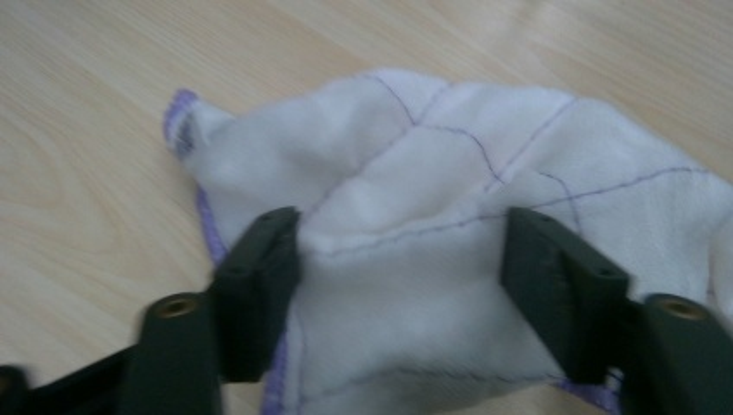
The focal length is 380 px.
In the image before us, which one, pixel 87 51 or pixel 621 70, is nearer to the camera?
pixel 87 51

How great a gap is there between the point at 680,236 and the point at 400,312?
0.276 feet

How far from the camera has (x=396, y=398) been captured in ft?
0.34

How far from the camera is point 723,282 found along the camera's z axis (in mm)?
115

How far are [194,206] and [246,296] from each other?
0.09 m

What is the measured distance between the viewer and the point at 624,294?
0.07 meters

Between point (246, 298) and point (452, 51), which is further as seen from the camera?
point (452, 51)

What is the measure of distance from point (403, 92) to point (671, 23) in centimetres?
17.6

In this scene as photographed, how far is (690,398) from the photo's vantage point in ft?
0.15

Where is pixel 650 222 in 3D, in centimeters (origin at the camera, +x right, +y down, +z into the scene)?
(8.2, 0.4, 10.7)

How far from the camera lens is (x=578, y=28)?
7.75 inches

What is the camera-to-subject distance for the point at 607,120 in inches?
4.98

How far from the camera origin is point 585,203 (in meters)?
0.11

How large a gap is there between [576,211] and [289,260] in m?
0.08

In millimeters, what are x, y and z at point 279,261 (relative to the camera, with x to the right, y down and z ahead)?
(-19, 12, 81)

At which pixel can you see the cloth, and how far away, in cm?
(450, 215), 11.1 cm

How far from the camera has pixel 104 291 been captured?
129 millimetres

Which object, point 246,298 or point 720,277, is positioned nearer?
point 246,298
